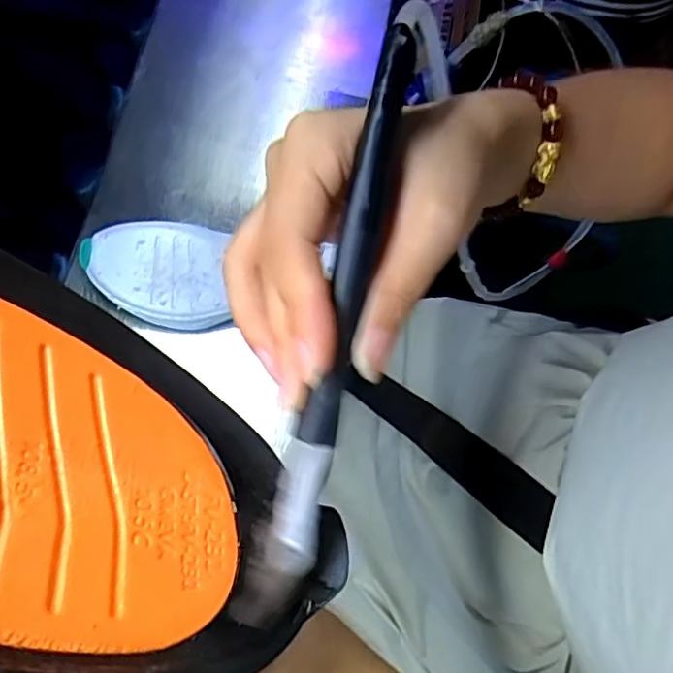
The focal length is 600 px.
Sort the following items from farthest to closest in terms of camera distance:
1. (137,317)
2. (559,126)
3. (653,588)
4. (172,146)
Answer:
(172,146), (137,317), (559,126), (653,588)

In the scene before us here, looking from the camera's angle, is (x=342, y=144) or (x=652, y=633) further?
(x=652, y=633)

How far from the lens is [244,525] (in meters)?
0.198

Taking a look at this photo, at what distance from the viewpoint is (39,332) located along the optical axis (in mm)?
188

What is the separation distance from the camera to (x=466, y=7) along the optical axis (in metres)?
0.757

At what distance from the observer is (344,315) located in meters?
0.181

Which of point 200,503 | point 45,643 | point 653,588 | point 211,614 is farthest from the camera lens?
point 653,588

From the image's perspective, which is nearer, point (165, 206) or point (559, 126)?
point (559, 126)

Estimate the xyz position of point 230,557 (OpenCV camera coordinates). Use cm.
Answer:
(-3.3, 6.8, 18.6)

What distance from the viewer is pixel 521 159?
0.254m

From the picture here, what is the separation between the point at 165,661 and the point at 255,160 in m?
0.485

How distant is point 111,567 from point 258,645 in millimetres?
46

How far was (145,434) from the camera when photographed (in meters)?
0.195

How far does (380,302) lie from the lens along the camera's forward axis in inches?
7.26

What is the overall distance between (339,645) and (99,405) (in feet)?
0.381

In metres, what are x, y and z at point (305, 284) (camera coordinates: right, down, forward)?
(-0.009, -0.015, 0.172)

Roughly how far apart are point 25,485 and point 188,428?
57 mm

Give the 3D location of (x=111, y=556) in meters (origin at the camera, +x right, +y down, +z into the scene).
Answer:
(-0.061, 0.060, 0.163)

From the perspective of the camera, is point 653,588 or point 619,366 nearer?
point 653,588

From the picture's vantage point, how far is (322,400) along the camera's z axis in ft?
0.599

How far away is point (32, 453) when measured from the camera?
0.545ft

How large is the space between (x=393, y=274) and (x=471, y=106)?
0.085m
